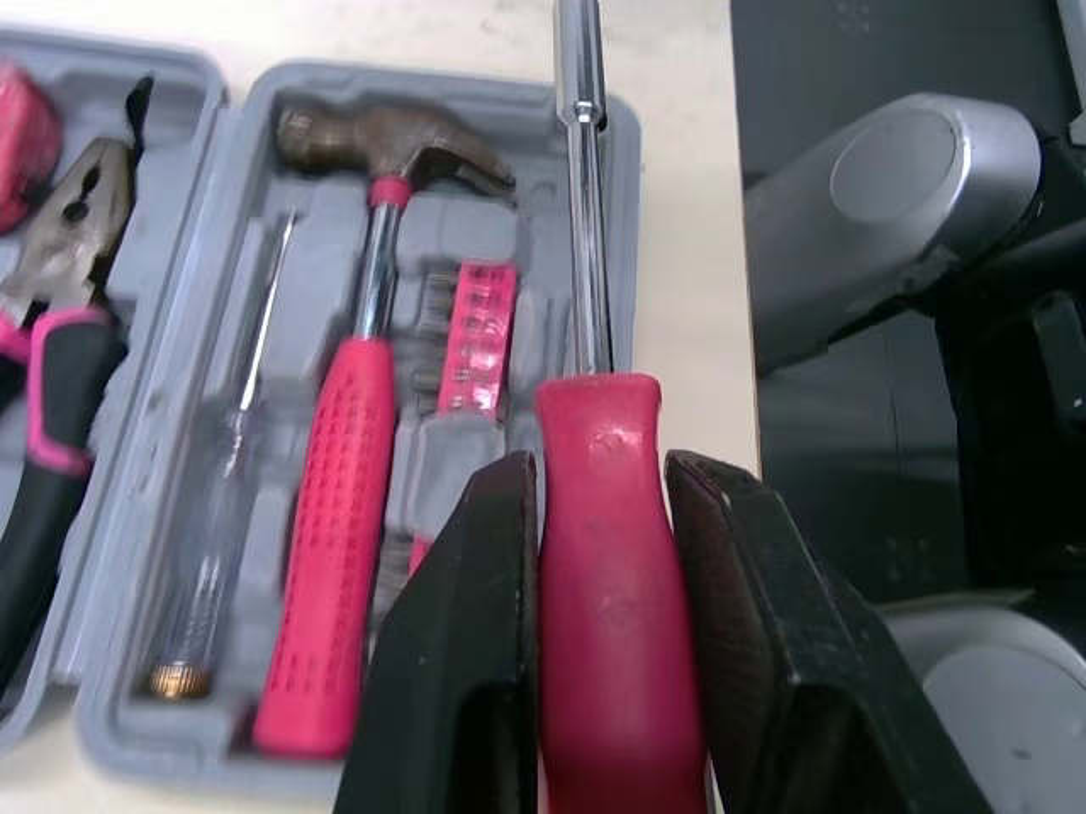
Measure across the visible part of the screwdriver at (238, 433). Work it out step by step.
Physical size ≈ 13.1 cm
Edge pixels: (176, 699), (291, 212)
Apparent size = √((291 - 176)² + (699 - 212)²) = 500 px
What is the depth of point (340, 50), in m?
0.230
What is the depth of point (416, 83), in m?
0.203
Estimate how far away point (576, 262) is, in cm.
11.2
